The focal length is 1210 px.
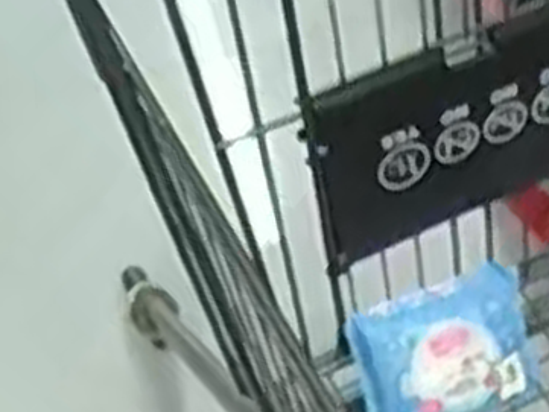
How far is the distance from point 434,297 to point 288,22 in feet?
0.953

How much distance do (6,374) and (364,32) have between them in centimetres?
80.6

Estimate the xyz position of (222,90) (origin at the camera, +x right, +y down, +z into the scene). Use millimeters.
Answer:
(-31, -70, 726)

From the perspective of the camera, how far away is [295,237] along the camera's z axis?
811 mm

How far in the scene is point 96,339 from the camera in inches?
54.75

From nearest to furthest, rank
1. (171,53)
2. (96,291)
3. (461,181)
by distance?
(171,53) < (461,181) < (96,291)

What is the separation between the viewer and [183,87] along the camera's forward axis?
2.315 feet

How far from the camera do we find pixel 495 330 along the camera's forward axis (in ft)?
2.864

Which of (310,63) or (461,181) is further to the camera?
(461,181)

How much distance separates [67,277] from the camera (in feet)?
4.482

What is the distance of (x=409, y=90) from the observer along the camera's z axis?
772 mm

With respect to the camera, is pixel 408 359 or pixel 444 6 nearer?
pixel 444 6

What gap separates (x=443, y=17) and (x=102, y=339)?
0.757m

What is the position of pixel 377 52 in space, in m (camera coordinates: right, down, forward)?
(0.064, -0.095, 0.745)

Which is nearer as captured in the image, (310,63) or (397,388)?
(310,63)

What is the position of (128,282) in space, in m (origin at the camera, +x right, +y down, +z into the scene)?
(-0.160, 0.083, 1.344)

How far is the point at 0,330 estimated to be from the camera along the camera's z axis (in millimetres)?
1408

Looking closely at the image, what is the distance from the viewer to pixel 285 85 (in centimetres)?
72.9

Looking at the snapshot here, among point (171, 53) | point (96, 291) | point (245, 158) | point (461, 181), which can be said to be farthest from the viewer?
point (96, 291)

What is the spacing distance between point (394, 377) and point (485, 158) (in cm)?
16.7

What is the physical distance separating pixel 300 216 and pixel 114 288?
61.2cm

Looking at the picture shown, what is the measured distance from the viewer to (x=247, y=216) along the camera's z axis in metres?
0.790
